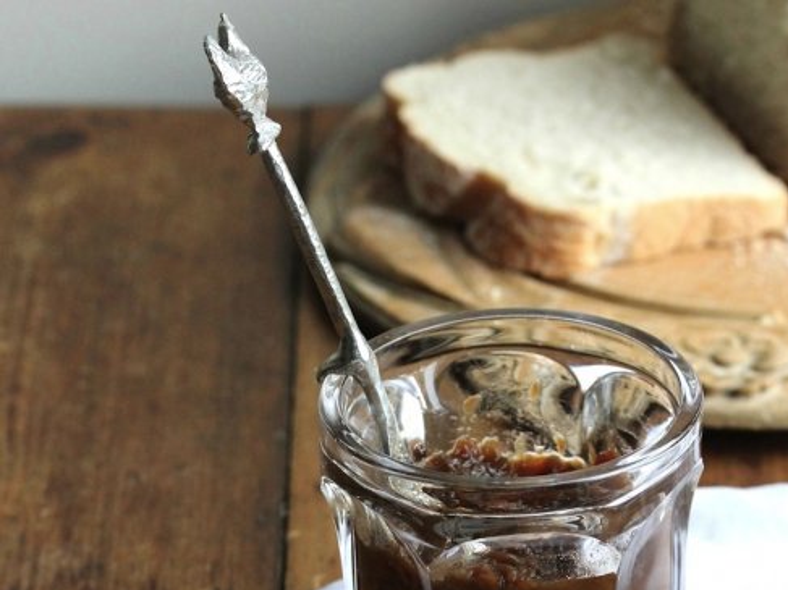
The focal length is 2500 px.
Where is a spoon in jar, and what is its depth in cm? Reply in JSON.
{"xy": [249, 112], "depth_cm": 46.7}
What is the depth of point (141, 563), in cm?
60.2
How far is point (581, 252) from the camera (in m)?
0.73
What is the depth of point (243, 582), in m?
0.59
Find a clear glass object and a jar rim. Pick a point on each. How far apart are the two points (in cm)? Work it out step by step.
Clear glass object: pixel (515, 563), depth ≈ 47.7 cm
Jar rim: pixel (521, 484), depth ≈ 46.2 cm
Offset across the image ≈ 1.5 cm
Depth offset = 47.7 - 46.2 = 1.5 cm
Straight-line distance = sqrt(offset across the image^2 + depth offset^2) = sqrt(1.5^2 + 1.5^2) = 2.1 cm
